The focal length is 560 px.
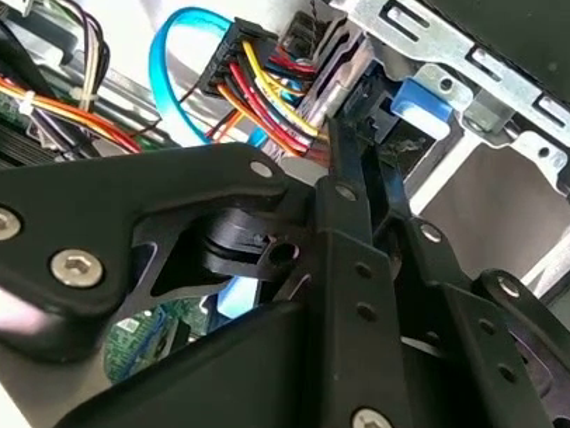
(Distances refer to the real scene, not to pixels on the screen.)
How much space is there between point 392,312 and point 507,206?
0.158 metres

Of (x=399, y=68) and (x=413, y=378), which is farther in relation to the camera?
(x=399, y=68)

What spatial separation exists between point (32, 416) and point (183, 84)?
27.0 centimetres

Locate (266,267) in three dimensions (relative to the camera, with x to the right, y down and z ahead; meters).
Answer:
(-0.004, 0.011, 0.115)

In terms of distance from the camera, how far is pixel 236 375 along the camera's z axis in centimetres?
7.2

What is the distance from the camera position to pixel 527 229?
192 millimetres

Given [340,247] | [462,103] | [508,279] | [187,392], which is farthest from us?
[462,103]

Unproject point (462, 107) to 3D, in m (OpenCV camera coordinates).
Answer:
(0.049, -0.029, 0.149)

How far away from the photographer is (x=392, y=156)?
0.516 ft

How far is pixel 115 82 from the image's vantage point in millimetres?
318

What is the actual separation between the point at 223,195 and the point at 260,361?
3.7 cm

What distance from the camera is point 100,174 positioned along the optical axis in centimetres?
9.1

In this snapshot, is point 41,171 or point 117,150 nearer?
point 41,171

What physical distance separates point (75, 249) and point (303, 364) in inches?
1.37

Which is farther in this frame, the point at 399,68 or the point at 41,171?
the point at 399,68

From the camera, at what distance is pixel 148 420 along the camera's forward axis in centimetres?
6.2

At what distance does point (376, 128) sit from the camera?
160 millimetres

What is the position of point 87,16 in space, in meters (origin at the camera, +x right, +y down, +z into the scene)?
(-0.091, -0.092, 0.258)

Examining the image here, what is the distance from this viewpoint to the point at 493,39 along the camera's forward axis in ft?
0.411

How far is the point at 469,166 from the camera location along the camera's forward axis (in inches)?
11.13

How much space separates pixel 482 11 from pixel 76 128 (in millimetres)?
189

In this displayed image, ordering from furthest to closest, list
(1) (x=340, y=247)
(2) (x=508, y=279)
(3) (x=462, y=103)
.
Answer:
(3) (x=462, y=103) → (2) (x=508, y=279) → (1) (x=340, y=247)

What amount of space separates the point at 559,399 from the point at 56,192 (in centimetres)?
9.0
